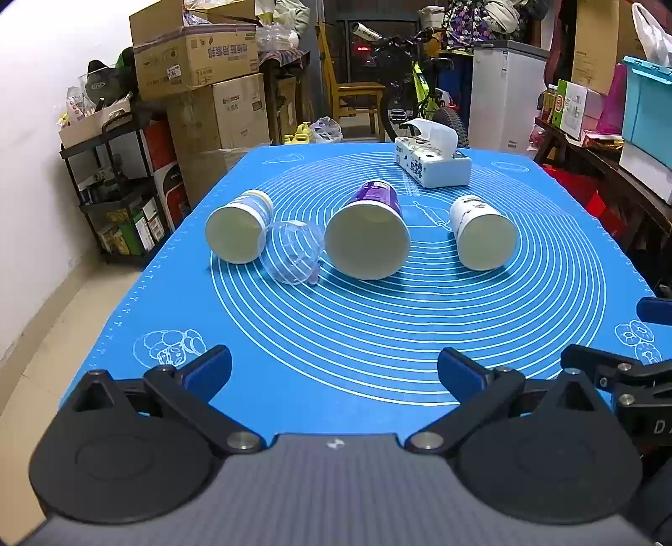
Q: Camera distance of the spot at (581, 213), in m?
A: 0.403
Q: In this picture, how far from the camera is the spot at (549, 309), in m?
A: 0.255
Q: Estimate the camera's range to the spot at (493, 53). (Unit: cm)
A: 117.5
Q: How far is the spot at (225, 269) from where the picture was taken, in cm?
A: 32.6
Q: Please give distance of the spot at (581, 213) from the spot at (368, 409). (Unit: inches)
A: 19.0
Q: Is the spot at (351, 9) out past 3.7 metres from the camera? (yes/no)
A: No.
